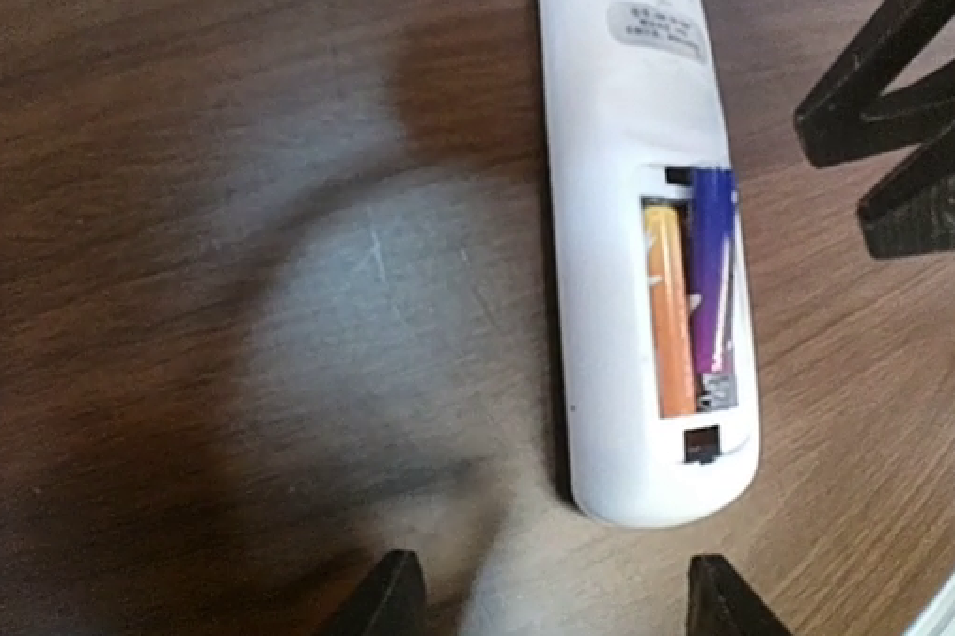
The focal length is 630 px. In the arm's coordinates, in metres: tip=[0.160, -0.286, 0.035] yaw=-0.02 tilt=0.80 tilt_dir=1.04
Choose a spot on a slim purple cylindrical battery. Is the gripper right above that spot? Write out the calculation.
Slim purple cylindrical battery: pixel (713, 189)
Going straight down, the gripper lands at: (488, 550)
Offset right in the image ≈ 0.039 m
Offset up in the image ≈ 0.076 m
Image right, in the arm's axes = (cos(yaw), sin(yaw)) = (cos(-0.02), sin(-0.02)) = (1.000, -0.020)
Image up, in the arm's axes = (-sin(yaw), cos(yaw)) = (0.020, 1.000)
Move = offset right × image right + offset up × image up = 0.039 × (1.000, -0.020) + 0.076 × (0.020, 1.000) = (0.041, 0.075) m
Target = tip + move = (0.160, -0.286) + (0.041, 0.075) = (0.201, -0.211) m
Length of the move = √(0.041² + 0.075²) = 0.085 m
Lined up (within 0.02 m)? 0.085 ≥ 0.02, so no
